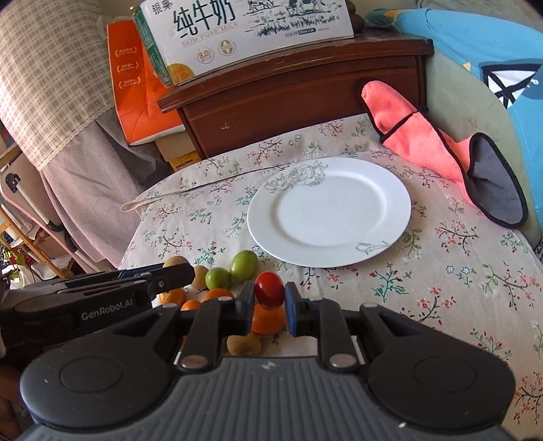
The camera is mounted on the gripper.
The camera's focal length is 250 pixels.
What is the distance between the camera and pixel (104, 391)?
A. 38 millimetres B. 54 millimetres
A
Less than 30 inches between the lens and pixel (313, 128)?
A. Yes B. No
A
